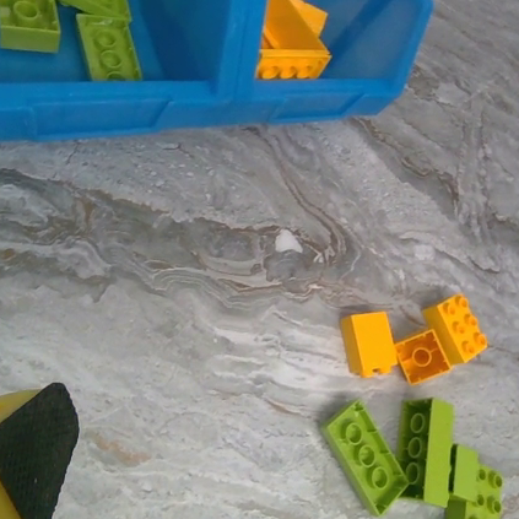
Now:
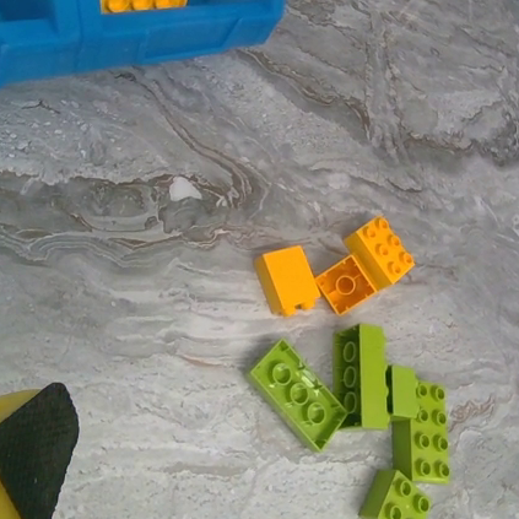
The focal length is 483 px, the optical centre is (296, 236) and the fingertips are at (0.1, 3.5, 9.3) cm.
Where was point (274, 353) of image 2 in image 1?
[349, 412]
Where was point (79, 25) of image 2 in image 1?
[234, 90]
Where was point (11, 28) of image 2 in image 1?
[178, 87]
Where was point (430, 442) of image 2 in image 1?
out of view
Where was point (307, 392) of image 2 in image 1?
[374, 454]
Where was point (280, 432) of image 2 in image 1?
[343, 489]
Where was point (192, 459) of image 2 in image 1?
[263, 500]
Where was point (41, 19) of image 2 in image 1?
[203, 81]
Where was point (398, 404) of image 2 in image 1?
[458, 484]
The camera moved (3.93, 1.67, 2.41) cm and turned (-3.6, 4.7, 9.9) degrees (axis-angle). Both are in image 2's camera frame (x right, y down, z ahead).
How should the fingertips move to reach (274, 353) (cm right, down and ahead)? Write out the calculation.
In image 1: (349, 412)
Lens distortion: small
Without the rotation = (349, 412) rotated by (3.6, -4.7, -9.9) degrees = (335, 369)
Parallax in x = 335 − 274 = 61 px
Pixels from centre = 335 − 296 = 39 px
Depth = (focal length × move right − pixels from centre × move ahead) ÷ parallax = (483 × 3.93 − 39 × 2.41) ÷ 61 = (1898.19 − 93.99) ÷ 61 = 1804.2 ÷ 61 = 29.6 cm
Right of the camera = (x − centre x) × depth ÷ focal length = (274 − 296) × 29.6 ÷ 483 = -1.3 cm
Down from the camera = (y − centre y) × depth ÷ focal length = (353 − 236) × 29.6 ÷ 483 = 7.2 cm
From the fingertips = (right, down, depth) − fingertips = (-1.3, 7.2, 29.6) − (0.1, 3.5, 9.3) = (-1.4, 3.7, 20.3) cm
Would closing now pinch that exact spot? no
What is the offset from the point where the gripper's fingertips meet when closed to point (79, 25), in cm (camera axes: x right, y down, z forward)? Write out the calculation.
In image 1: (234, 90)
Lens distortion: small
Without the rotation = (234, 90) rotated by (3.6, -4.7, -9.9) degrees = (164, 71)
Parallax in x = 164 − 79 = 85 px
Pixels from centre = 164 − 296 = -132 px
Depth = (focal length × move right − pixels from centre × move ahead) ÷ parallax = (483 × 3.93 − (-132) × 2.41) ÷ 85 = (1898.19 − (-318.12)) ÷ 85 = 2216.31 ÷ 85 = 26.1 cm
Right of the camera ≈ -11.9 cm
Down from the camera ≈ -11.6 cm
From the fingertips = (right, down, depth) − fingertips = (-11.9, -11.6, 26.1) − (0.1, 3.5, 9.3) = (-12.0, -15.1, 16.8) cm
Would closing now pinch that exact spot? no
